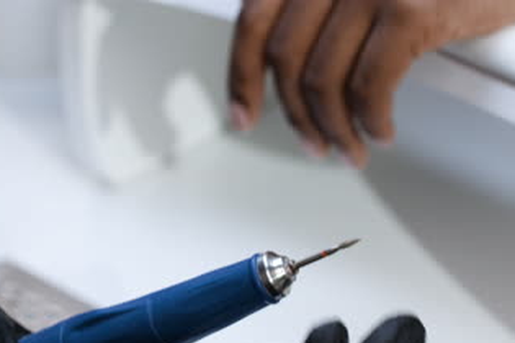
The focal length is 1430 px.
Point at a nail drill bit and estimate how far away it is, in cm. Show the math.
Position in the image: (324, 253)
Edges: (295, 267), (360, 240)
Size in the image = √((360 - 295)² + (267 - 240)²) = 70 px
Physical size ≈ 3.1 cm
Depth = focal length · physical size / size in the image = 1430 · 3.1 / 70 = 63.3 cm
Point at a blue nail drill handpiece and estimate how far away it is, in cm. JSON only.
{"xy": [157, 322], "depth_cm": 63.8}
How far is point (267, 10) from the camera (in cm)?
86.9
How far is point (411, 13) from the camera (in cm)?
80.4
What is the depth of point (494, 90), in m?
0.819
